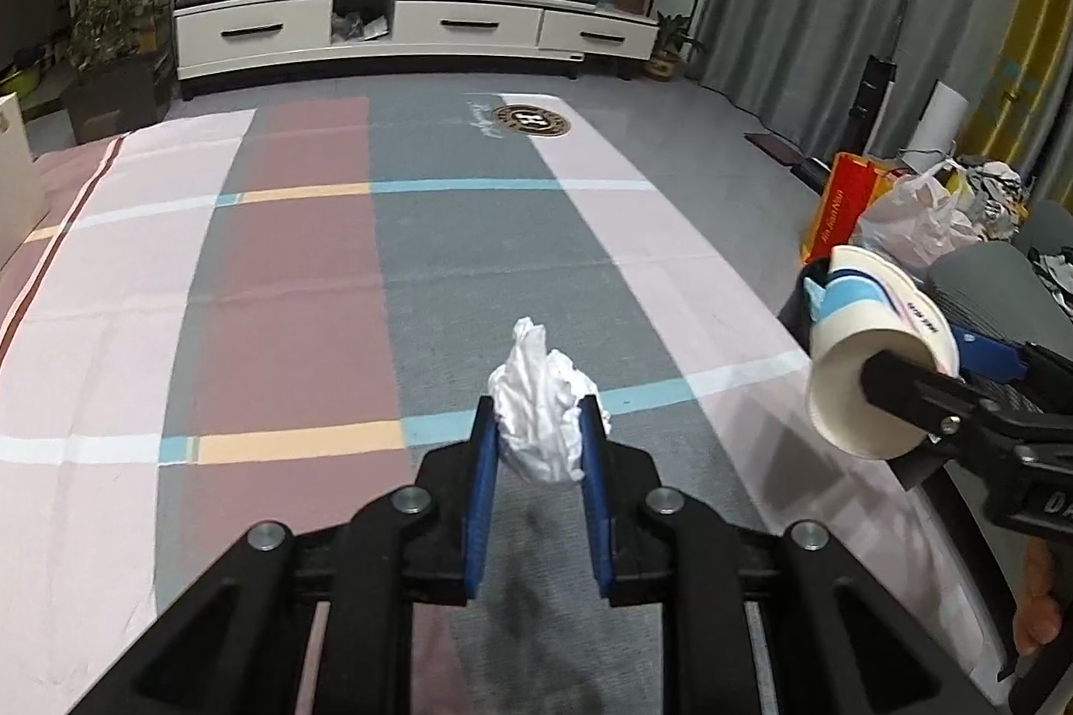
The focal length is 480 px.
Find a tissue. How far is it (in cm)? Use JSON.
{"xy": [538, 389], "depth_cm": 11.7}
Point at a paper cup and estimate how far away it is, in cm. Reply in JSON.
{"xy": [873, 309], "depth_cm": 13.1}
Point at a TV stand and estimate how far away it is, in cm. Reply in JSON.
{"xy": [447, 15], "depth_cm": 157.0}
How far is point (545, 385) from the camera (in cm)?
11.8
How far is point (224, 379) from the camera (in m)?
0.199
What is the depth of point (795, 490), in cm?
21.1
